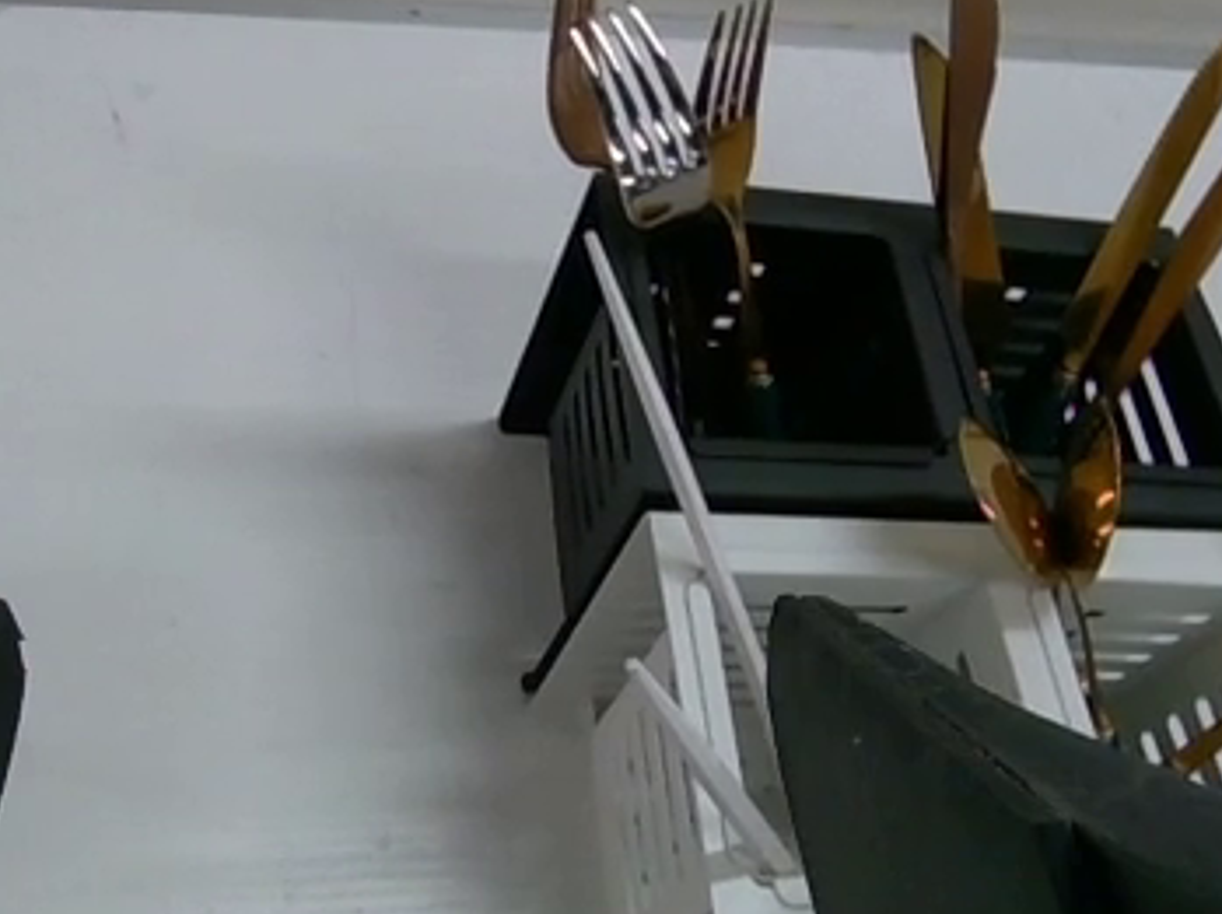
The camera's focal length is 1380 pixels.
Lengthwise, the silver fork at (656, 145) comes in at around 56 mm.
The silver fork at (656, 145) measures 24 mm across.
